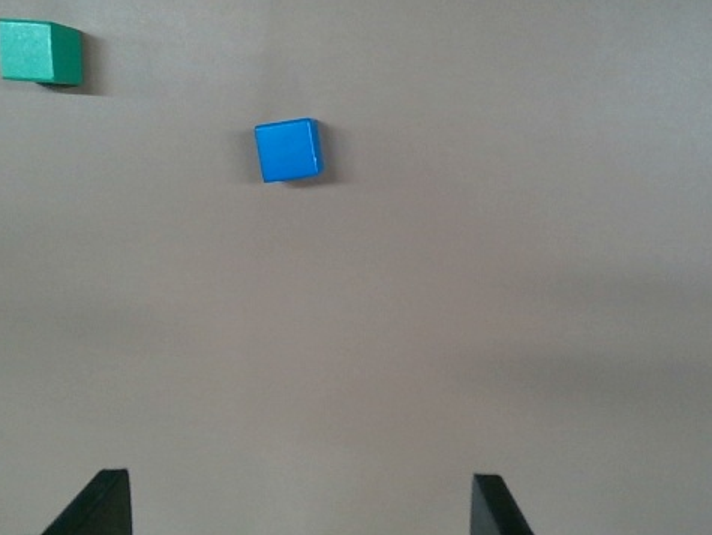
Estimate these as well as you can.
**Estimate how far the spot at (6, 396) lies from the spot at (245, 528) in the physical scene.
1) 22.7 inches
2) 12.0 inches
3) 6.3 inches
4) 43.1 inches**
2

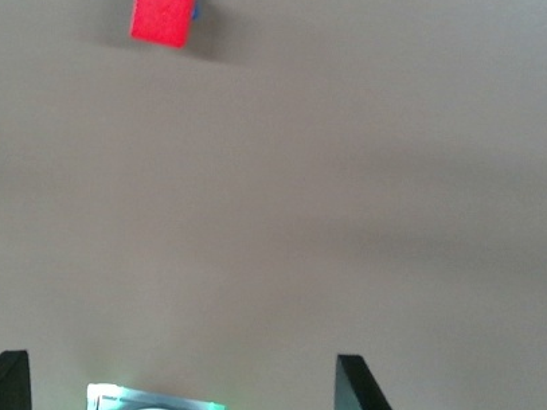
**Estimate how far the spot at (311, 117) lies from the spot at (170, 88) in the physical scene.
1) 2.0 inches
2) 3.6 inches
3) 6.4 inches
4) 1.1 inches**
3

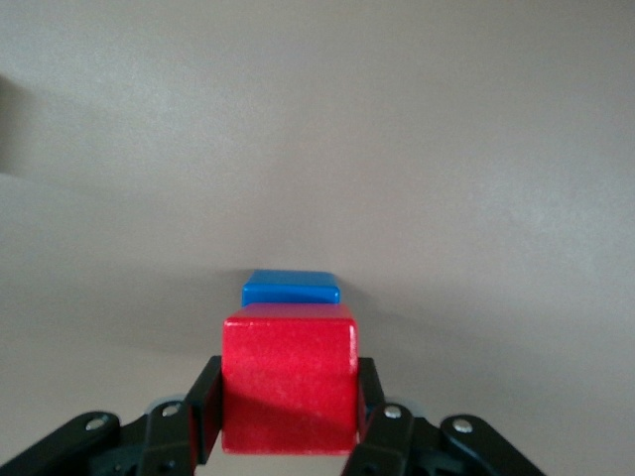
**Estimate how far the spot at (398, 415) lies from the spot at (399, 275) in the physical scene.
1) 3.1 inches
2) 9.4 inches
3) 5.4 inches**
3

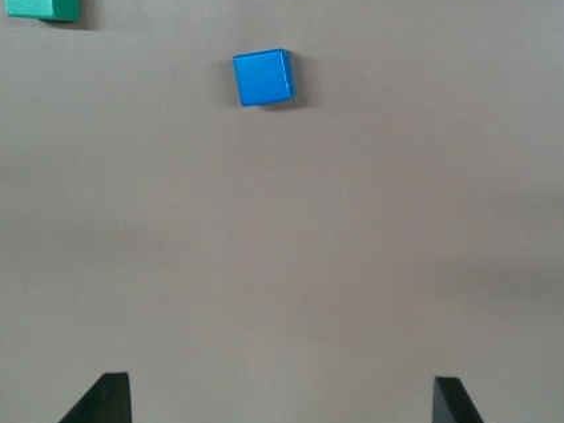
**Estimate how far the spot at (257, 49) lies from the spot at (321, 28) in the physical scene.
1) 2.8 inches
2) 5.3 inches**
1

